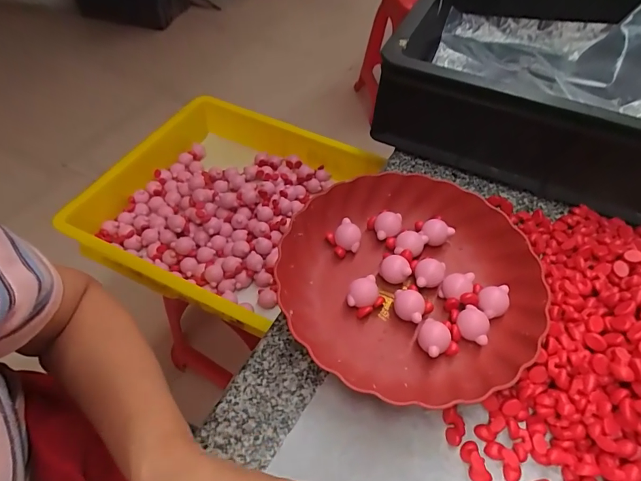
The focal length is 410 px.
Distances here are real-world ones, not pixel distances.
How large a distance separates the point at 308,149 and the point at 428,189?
0.44m

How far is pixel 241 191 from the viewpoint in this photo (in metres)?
0.77

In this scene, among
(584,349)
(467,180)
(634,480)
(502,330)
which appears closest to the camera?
(634,480)

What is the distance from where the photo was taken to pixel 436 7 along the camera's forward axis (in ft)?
1.97

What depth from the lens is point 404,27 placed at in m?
0.50

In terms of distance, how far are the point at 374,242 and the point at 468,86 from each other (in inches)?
7.96

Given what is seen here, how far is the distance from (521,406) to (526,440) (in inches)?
1.00

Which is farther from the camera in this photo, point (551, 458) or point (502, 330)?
point (502, 330)

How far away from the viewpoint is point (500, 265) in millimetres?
419

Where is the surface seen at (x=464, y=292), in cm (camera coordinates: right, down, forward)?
(14.0, 5.0, 39.4)

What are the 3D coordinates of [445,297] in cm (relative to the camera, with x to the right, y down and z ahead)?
(12.4, 5.6, 40.3)

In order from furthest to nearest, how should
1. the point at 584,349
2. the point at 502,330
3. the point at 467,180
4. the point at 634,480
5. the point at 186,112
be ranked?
the point at 186,112 > the point at 467,180 > the point at 502,330 > the point at 584,349 > the point at 634,480

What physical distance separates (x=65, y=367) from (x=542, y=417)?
1.220 feet

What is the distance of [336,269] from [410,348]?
0.364ft

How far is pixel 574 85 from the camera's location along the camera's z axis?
2.158ft

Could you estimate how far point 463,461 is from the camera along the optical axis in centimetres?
33.0

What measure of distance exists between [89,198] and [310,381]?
0.56 meters

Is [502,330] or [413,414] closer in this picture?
[413,414]

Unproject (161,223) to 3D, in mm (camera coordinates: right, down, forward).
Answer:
(-292, -30, 744)

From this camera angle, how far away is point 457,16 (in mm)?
748

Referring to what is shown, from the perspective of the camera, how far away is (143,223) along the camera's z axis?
746 mm

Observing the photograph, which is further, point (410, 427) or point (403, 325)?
point (403, 325)

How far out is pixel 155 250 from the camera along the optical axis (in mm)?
707
